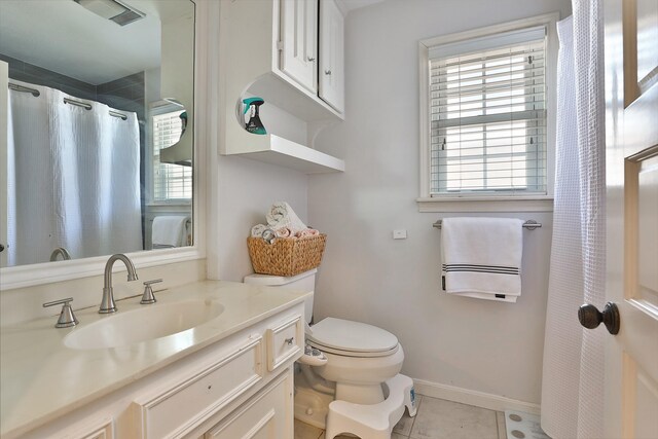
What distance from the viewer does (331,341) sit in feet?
4.93

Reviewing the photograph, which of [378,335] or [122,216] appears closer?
[122,216]

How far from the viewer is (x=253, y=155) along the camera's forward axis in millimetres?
1484

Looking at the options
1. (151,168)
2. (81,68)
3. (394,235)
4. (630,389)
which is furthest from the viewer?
(394,235)

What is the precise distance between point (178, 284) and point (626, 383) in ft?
4.50

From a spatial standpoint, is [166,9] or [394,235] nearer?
[166,9]

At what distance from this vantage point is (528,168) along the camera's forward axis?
167cm

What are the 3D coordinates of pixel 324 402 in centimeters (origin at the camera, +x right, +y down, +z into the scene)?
(-2, 94, 161)

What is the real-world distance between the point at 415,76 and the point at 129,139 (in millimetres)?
1537

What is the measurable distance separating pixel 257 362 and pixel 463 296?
4.18 ft

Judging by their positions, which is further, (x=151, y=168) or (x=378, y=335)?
(x=378, y=335)

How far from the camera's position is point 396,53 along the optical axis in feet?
6.25

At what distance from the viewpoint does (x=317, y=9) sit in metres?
1.67

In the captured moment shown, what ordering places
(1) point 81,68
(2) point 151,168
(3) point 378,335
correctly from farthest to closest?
1. (3) point 378,335
2. (2) point 151,168
3. (1) point 81,68

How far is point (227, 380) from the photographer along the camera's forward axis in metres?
0.81

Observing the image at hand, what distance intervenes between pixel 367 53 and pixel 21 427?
2.14 m

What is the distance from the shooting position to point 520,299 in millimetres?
1658

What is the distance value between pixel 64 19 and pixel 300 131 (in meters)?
1.25

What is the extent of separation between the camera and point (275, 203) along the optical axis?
66.8 inches

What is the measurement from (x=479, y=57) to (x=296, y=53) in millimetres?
1053

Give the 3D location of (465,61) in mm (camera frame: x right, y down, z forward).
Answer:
(780, -906, 1795)

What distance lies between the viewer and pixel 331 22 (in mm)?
1812

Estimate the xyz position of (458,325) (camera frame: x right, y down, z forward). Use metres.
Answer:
(0.73, 0.60, 1.78)
